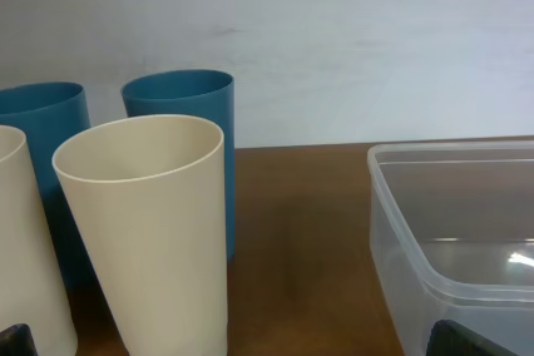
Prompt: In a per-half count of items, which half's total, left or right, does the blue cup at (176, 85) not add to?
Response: right

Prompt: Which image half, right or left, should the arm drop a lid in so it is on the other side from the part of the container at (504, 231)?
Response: left

